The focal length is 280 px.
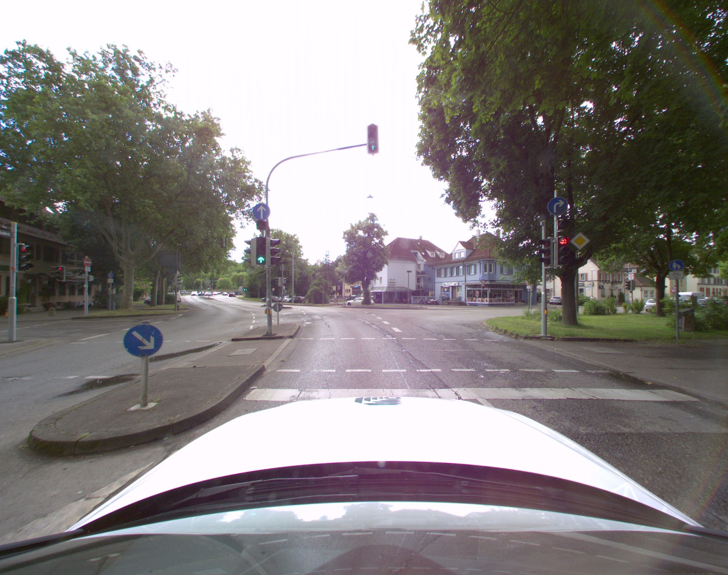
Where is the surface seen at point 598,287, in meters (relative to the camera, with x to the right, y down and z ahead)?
(40.29, 0.02, 47.19)

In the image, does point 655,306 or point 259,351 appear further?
point 655,306

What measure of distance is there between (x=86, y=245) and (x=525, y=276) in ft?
115

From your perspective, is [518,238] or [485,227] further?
[485,227]

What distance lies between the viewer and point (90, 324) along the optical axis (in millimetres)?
16979

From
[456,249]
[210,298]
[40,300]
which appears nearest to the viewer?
[40,300]

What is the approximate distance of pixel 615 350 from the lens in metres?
7.50

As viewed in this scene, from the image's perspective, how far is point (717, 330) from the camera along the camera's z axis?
11680 mm

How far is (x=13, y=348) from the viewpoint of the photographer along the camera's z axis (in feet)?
28.6

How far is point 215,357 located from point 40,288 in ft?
106

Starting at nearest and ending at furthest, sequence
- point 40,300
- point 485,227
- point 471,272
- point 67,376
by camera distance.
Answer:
1. point 67,376
2. point 485,227
3. point 40,300
4. point 471,272

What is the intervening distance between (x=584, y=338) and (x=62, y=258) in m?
43.2

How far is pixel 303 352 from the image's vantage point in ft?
24.1

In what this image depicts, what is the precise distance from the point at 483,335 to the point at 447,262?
1608 inches

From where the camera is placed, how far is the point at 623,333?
10734 millimetres

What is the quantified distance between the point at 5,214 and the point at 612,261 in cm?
4819

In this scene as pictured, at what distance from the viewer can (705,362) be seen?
20.2 ft

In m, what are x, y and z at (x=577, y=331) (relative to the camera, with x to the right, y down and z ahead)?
(8.66, 1.75, 11.19)

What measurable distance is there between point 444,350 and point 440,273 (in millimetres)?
46508

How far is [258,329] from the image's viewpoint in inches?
468

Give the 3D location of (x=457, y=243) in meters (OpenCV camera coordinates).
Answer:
(16.05, -7.45, 48.27)

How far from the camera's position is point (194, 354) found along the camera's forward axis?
7.75 meters

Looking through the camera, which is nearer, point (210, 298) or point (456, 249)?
point (456, 249)
